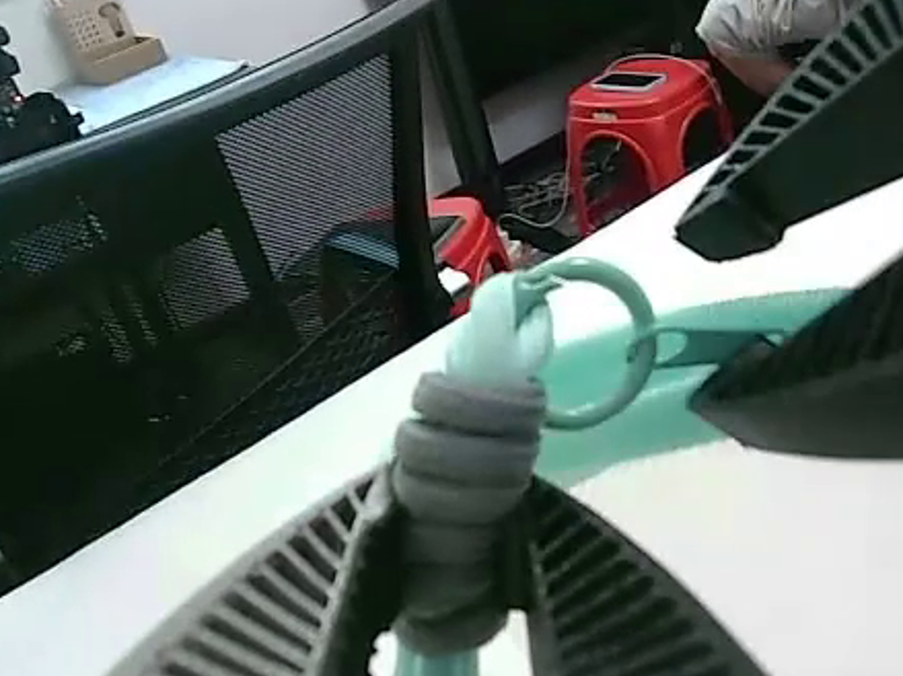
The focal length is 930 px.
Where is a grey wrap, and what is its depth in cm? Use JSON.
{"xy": [463, 459], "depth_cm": 11.7}
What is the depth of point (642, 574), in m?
0.102
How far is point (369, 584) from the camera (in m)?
0.109
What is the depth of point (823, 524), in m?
0.393
